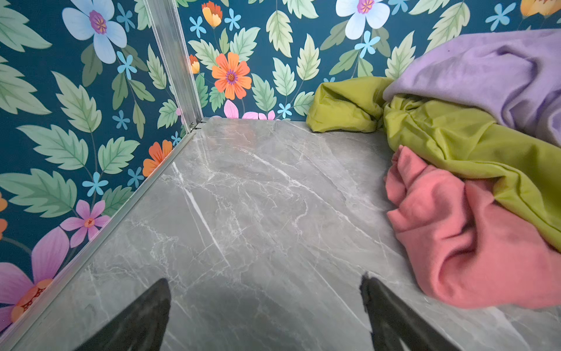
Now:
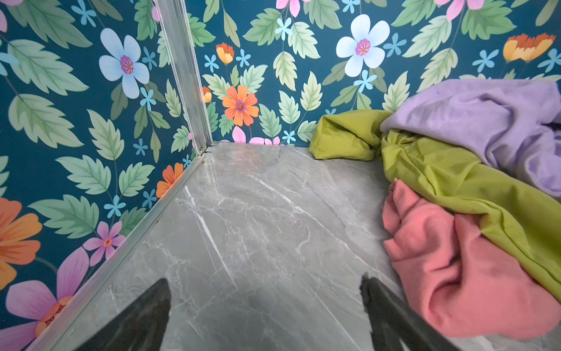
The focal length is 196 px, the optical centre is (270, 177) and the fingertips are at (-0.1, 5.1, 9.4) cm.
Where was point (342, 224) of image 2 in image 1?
[342, 197]
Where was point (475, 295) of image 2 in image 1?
[491, 262]
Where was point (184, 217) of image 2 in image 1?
[171, 194]
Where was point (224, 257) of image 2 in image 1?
[215, 233]
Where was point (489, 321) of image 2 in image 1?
[506, 290]
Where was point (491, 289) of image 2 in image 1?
[510, 255]
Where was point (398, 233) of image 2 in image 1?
[404, 202]
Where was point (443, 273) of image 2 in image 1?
[455, 241]
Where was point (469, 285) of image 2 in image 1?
[485, 252]
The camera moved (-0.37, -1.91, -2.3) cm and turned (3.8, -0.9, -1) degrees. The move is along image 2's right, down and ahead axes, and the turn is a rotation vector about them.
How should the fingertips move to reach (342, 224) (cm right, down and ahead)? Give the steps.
In image 1: (342, 197)
Lens distortion: small, but non-square pixels can throw off triangulation
Estimated depth ~ 27.3 cm
Right of the camera ~ 10.1 cm
Down from the camera ~ 6.2 cm
Offset = (right, down, depth) - fingertips = (10.1, 6.2, 27.3) - (-0.1, 5.1, 9.4) = (10.2, 1.1, 17.9) cm
Between the fingers? no
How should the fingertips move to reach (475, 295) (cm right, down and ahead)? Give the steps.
In image 1: (491, 262)
Lens distortion: small
Corrected for the turn = (491, 262) rotated by (-3.8, 0.9, 1) degrees = (504, 284)
Shift in x = 504 - 475 = 29 px
Pixels from centre = 504 - 270 = 234 px
Depth = (focal length * move right - pixels from centre * move ahead) / shift = (196 * (-0.37) - 234 * (-2.3)) / 29 = (-72.52 - (-538.2)) / 29 = 465.68 / 29 = 16.1 cm
Right of the camera ~ 16.9 cm
Down from the camera ~ 9.0 cm
Offset = (right, down, depth) - fingertips = (16.9, 9.0, 16.1) - (-0.1, 5.1, 9.4) = (17.0, 3.9, 6.7) cm
Between the fingers? no
